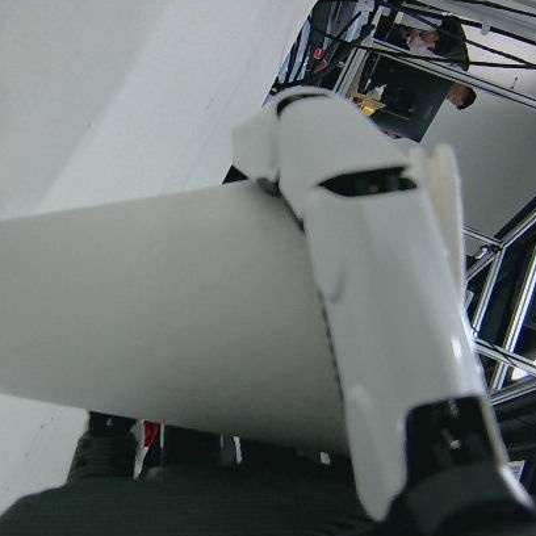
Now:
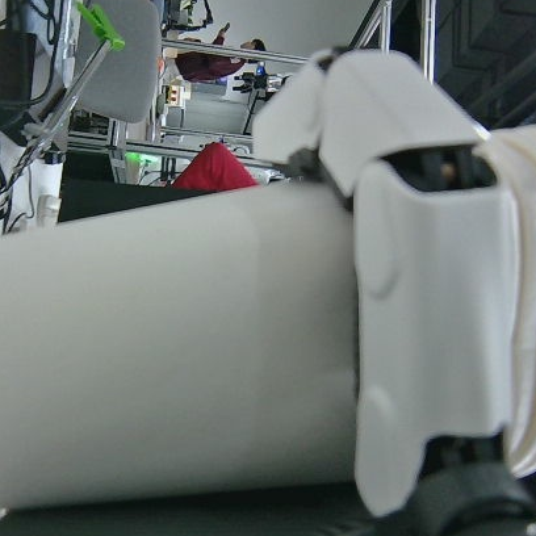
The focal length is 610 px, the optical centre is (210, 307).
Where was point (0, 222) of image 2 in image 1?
hidden
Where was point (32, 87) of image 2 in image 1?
hidden
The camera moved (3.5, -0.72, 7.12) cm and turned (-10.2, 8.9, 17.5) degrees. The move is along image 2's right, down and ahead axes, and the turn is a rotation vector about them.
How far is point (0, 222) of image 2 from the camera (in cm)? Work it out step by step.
Match in image 1: hidden, so can't triangulate
Depth by eye ≈ 78.8 cm
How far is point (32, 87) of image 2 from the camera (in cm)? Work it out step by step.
Match in image 1: hidden, so can't triangulate
Depth by eye ≈ 62.4 cm
